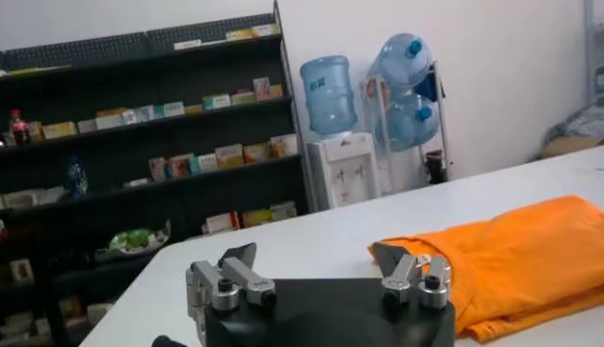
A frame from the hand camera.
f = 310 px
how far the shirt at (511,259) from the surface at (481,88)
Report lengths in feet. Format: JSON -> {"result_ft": 7.1}
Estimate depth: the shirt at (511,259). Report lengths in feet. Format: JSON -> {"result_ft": 1.0}
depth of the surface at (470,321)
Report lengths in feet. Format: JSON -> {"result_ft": 0.8}
